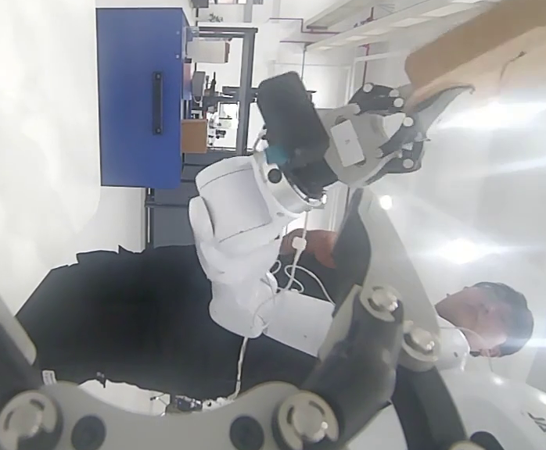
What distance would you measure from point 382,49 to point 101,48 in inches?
341.81

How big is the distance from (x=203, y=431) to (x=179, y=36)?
32.10 inches

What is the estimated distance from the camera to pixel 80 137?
0.542 meters

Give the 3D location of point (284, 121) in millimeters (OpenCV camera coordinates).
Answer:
(10, -81, 299)

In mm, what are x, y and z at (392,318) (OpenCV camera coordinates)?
(24, 19, 90)

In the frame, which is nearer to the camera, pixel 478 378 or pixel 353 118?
pixel 353 118

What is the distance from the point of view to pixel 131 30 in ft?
2.281

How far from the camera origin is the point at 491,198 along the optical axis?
6.994 meters

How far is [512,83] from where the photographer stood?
12.56 inches

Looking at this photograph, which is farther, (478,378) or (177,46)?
(177,46)

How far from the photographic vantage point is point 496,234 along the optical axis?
7.101 metres

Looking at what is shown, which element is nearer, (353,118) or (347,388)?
(347,388)

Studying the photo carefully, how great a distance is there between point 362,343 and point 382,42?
9334 mm

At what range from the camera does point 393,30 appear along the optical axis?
774.8 cm

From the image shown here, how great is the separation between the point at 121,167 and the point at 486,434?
2.367 ft

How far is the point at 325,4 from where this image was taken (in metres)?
7.883

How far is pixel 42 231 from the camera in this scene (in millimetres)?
428
